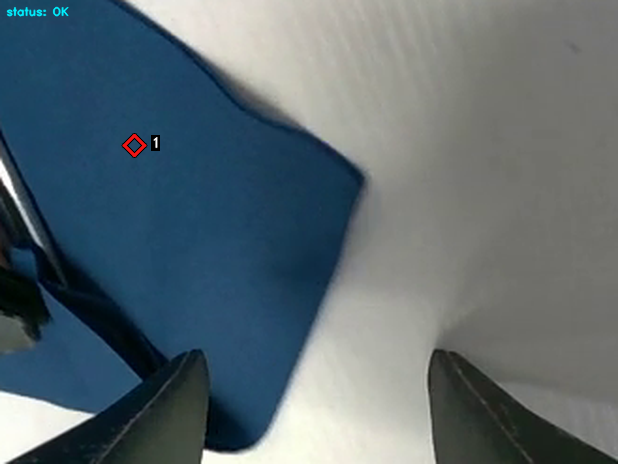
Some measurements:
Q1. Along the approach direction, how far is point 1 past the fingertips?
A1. 6.2 centimeters

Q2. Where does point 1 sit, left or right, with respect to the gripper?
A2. left

